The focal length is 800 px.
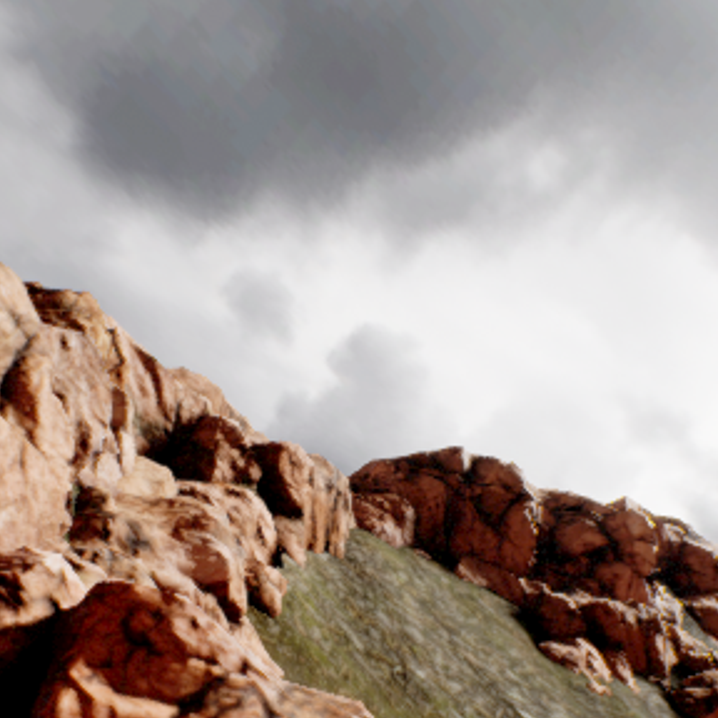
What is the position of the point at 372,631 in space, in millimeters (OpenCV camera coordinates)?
(702, 14980, 41465)

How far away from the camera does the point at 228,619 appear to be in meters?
30.3

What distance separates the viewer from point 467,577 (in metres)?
61.7

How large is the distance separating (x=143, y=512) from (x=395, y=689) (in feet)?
50.1

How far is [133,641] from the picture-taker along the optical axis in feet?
51.2

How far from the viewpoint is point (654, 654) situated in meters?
60.8

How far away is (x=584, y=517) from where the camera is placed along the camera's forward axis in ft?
256

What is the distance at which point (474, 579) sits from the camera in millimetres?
62071

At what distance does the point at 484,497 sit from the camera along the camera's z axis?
6805 centimetres

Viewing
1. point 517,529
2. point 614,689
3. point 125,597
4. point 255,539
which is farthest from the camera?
point 517,529

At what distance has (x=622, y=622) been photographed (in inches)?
2401

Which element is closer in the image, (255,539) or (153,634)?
(153,634)

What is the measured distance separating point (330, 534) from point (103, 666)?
3419 cm

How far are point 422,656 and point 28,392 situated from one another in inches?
1086

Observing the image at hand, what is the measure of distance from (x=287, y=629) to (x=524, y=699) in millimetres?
17894

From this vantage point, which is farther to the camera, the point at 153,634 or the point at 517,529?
the point at 517,529

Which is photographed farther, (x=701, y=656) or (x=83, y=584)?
(x=701, y=656)

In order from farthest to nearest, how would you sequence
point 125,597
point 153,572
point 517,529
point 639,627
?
point 517,529 > point 639,627 > point 153,572 > point 125,597

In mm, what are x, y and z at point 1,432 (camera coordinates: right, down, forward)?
(-10094, 2188, 21919)

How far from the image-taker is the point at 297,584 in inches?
1560

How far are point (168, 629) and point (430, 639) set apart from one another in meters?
32.4

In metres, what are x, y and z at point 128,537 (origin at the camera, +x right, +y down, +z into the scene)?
(-8.74, 6.85, 29.00)

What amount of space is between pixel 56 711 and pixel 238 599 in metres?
17.0
